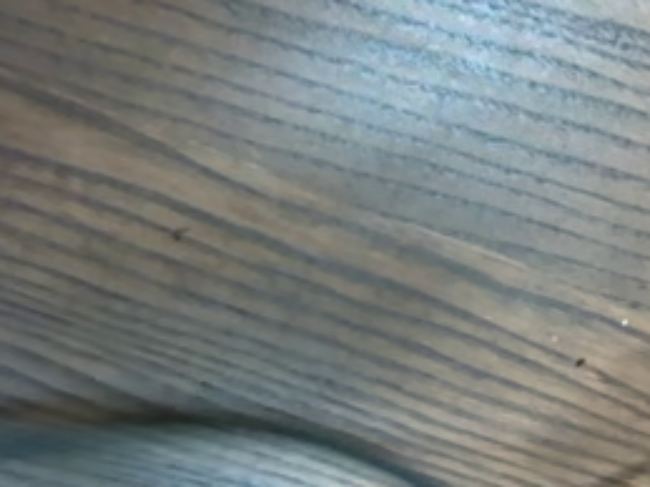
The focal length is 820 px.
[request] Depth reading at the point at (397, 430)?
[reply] 8.0 inches
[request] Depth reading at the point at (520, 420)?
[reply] 8.1 inches
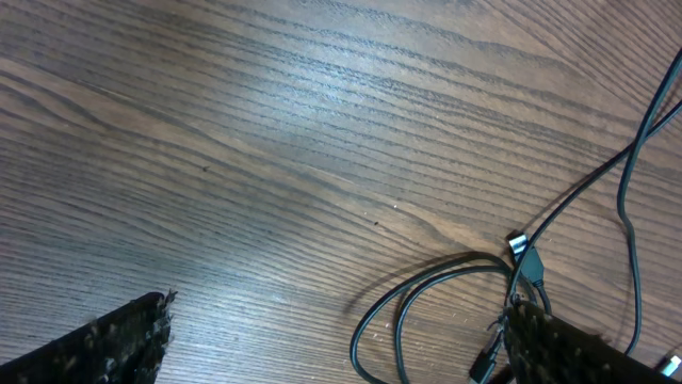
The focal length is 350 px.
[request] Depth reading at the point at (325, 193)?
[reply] 7.8 inches
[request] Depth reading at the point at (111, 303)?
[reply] 7.2 inches
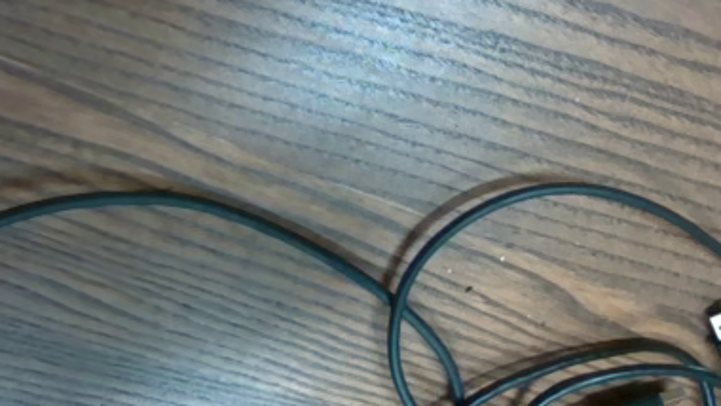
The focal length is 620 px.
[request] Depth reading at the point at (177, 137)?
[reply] 7.1 inches
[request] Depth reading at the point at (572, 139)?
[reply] 8.0 inches
